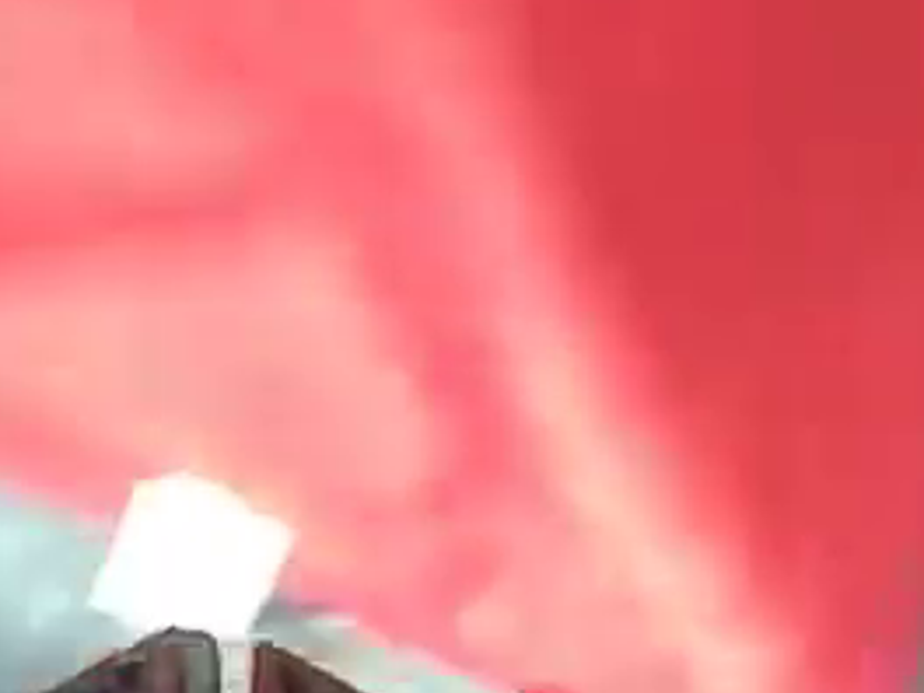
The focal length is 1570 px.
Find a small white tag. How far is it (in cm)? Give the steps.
Pixel: (197, 561)
Endpoints: (115, 531), (267, 595)
Apparent size = sqrt((267 - 115)**2 + (595 - 531)**2) = 165 px
Physical size ~ 2.1 cm
Distance = focal length * physical size / apparent size = 1570 * 2.1 / 165 = 20.0 cm
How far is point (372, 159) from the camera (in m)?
0.172
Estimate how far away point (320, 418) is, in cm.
18.9
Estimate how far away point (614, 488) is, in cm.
19.2
